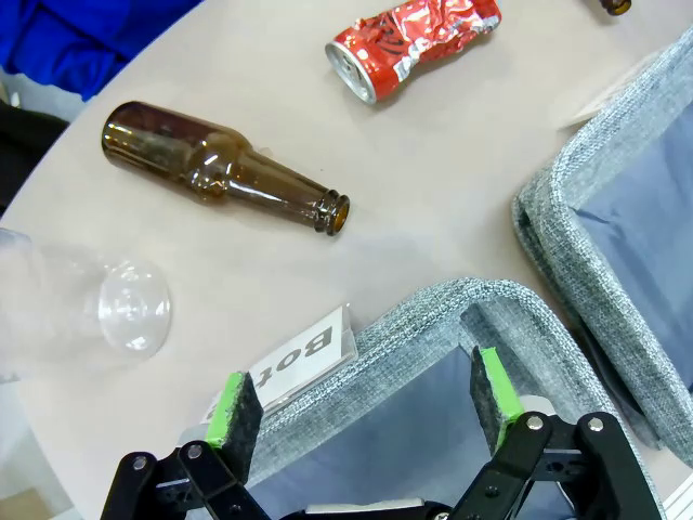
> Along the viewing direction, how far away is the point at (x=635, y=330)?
13.7 cm.
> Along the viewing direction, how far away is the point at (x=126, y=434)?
27.0 cm.
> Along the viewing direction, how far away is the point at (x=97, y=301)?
28.5 cm.
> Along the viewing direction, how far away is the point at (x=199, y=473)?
8.3 cm.
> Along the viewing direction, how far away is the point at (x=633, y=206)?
21.8 cm.
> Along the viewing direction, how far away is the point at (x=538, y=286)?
23.3 cm.
